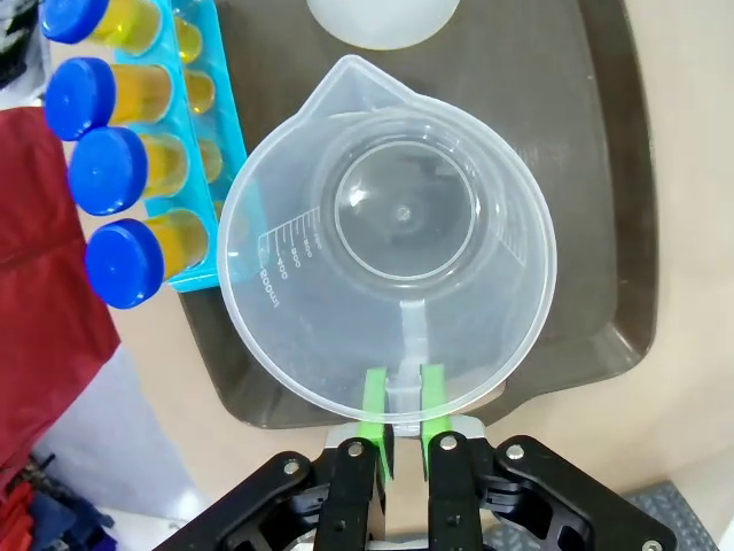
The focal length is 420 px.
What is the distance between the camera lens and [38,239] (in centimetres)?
29.3

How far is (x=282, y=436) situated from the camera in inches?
11.95

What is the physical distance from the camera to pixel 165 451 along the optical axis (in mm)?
1576

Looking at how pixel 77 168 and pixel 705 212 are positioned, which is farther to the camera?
pixel 705 212

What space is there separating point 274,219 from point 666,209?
244 millimetres

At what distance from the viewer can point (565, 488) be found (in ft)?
0.263

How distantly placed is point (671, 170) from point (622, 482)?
270 millimetres

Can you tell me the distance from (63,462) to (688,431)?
8.785ft

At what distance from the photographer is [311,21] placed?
7.94 inches

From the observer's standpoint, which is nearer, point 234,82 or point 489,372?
point 489,372

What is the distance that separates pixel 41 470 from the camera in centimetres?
173.2

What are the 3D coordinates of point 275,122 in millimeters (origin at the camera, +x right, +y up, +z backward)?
(-54, 91, -223)

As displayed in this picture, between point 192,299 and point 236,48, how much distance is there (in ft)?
0.500

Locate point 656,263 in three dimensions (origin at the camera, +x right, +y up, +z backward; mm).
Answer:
(168, 11, -204)

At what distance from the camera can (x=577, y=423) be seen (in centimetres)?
28.0

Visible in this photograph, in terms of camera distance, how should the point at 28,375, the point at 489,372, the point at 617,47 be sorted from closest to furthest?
the point at 489,372, the point at 617,47, the point at 28,375

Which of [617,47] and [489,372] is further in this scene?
[617,47]

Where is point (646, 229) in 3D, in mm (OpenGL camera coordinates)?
(160, 31, -204)

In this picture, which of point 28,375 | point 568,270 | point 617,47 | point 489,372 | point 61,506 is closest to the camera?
point 489,372

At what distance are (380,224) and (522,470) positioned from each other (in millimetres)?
152

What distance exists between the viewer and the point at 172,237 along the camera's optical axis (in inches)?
6.29

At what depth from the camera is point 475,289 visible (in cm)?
17.4

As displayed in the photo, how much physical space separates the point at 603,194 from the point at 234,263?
8.41 inches
